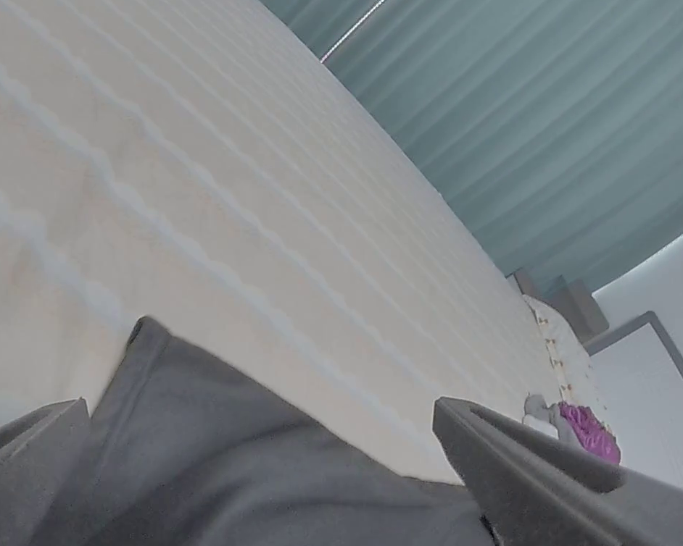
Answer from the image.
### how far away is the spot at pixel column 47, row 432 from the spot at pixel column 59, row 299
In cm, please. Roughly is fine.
~11cm

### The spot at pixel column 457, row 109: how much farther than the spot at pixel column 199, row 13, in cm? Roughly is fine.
~86cm

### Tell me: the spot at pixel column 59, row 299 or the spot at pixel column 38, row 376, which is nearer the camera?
the spot at pixel column 38, row 376

